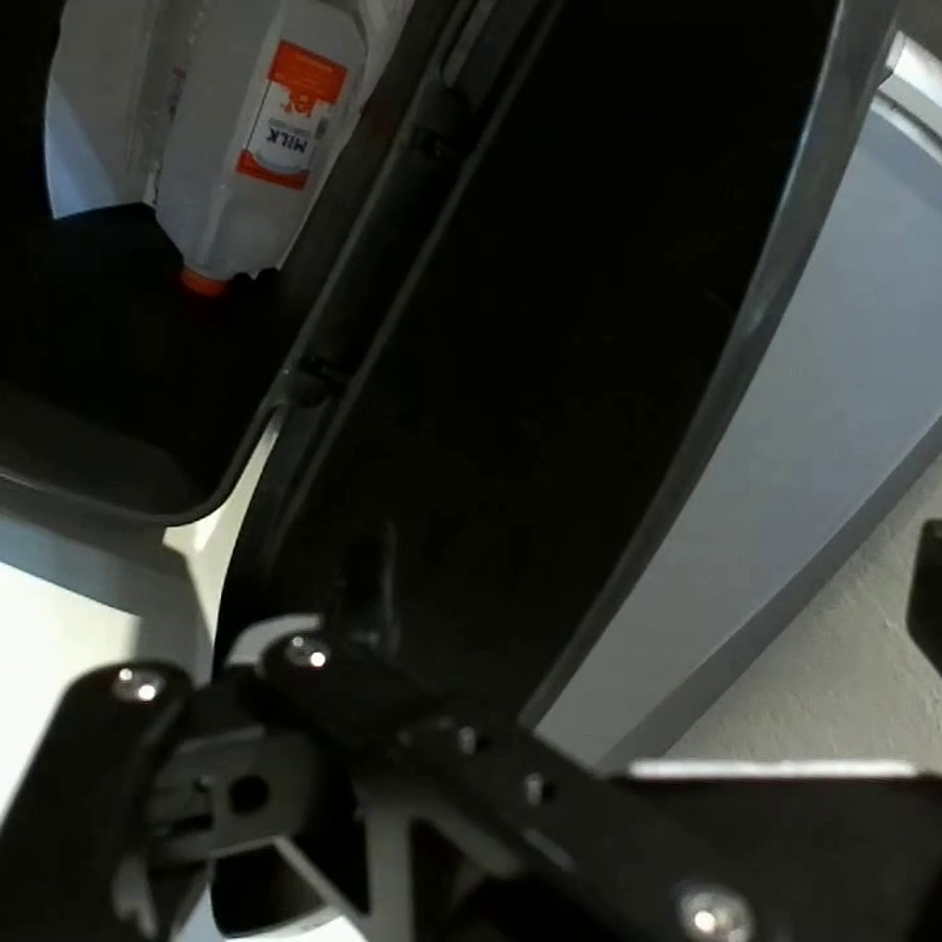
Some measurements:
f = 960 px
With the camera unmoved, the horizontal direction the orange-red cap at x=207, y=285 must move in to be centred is right.
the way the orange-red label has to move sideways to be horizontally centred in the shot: right.
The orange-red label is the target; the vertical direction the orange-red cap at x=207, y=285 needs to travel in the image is up.
